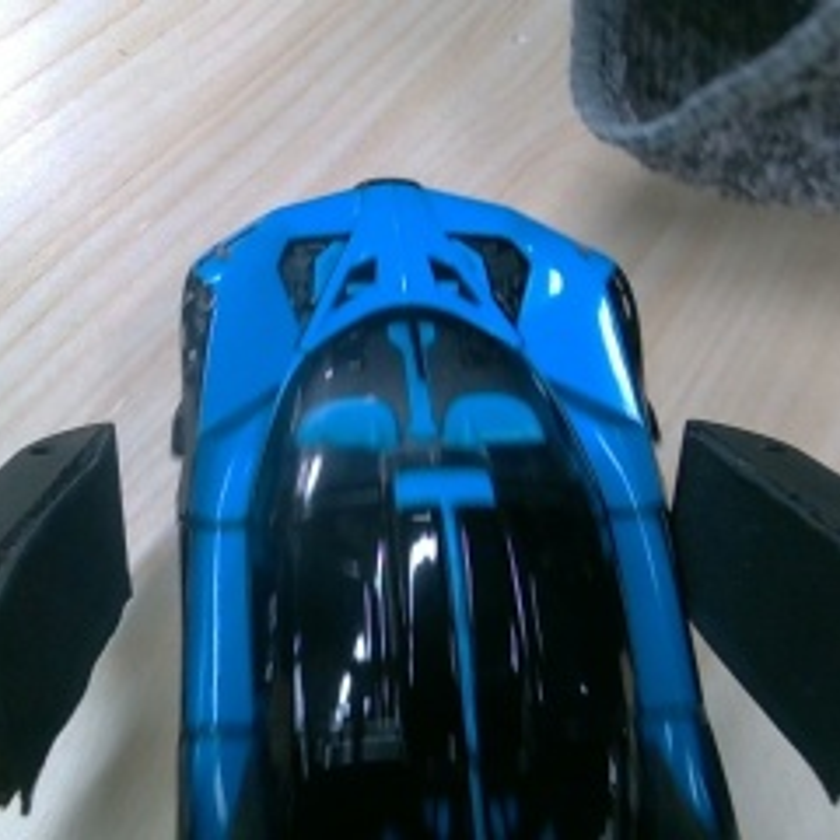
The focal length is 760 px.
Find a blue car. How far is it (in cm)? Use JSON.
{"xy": [442, 673], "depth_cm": 7.0}
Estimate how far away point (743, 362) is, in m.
0.139
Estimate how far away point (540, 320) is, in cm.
8.9
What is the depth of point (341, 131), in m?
0.157
